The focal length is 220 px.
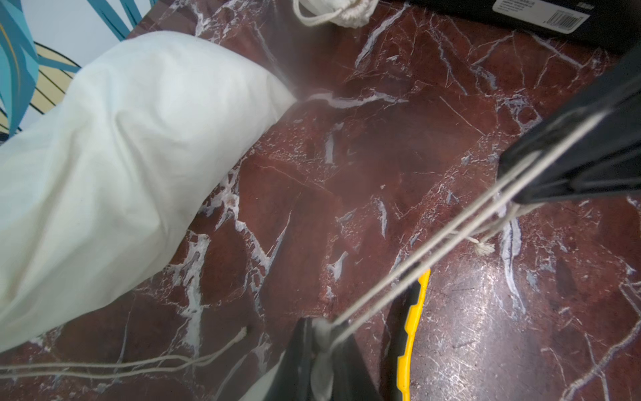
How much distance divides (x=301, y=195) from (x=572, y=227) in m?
0.247

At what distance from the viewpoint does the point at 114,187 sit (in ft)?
0.484

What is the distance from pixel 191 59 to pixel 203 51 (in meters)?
0.015

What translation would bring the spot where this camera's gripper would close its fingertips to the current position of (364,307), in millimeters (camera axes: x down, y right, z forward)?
(38, 39, 101)

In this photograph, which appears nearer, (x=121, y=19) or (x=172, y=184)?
(x=172, y=184)

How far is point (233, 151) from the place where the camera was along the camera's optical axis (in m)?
0.212

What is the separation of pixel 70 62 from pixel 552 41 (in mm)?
595

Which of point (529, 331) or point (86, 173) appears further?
point (529, 331)

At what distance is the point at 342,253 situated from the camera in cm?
21.0

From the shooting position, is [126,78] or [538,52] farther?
[538,52]

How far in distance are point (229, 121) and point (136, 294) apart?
180mm

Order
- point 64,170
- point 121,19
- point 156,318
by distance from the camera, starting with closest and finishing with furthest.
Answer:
point 64,170, point 156,318, point 121,19

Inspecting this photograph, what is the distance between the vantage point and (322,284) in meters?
0.204

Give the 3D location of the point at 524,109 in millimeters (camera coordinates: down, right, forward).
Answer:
(-89, 214, 235)

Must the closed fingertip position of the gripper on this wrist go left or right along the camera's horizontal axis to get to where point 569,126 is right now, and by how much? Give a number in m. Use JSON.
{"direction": "right", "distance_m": 0.067}

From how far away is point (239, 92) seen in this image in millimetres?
196

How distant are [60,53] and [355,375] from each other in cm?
46.2

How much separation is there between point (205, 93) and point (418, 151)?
0.204 meters

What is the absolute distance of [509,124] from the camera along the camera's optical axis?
231 mm

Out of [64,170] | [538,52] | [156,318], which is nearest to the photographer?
[64,170]

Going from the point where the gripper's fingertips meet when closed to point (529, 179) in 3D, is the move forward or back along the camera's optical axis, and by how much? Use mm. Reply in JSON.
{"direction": "back", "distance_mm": 30}

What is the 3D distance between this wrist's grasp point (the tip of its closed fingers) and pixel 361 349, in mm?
119

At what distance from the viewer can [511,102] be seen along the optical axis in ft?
0.782

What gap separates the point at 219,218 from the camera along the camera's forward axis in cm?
23.1

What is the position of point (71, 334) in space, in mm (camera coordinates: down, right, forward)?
(118, -234, 211)

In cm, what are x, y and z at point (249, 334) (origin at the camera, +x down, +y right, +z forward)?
(11.1, -6.3, 19.8)

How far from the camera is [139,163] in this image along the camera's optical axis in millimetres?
156
